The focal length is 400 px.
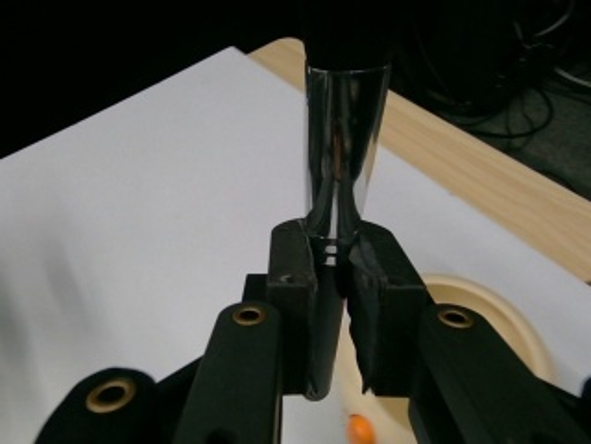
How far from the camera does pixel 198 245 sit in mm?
373

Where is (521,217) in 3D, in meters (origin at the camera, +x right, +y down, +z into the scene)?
(0.207, -0.004, 0.370)

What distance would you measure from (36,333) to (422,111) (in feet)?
1.505

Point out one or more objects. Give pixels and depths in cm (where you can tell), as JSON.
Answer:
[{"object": "wooden ring", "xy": [475, 300]}, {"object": "glossy rod", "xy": [344, 139], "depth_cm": 7.7}]

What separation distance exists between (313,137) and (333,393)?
0.240 meters

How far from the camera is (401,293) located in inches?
2.83

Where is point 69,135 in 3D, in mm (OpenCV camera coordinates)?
(-290, -110, 507)

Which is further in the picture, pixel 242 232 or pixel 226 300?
pixel 242 232

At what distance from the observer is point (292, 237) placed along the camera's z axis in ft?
0.304

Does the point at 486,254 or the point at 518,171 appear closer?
the point at 486,254

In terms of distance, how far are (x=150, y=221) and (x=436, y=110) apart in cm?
125.2

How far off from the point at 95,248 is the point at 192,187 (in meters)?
0.113

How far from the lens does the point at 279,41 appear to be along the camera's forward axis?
2.034 ft

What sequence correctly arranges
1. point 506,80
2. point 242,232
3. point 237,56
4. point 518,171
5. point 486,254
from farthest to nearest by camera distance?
point 506,80
point 237,56
point 518,171
point 242,232
point 486,254

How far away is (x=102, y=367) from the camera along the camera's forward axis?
31.2cm

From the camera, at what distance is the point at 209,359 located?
5.8 cm

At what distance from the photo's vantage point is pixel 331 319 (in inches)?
3.80

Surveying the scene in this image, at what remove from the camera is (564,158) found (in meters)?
1.222
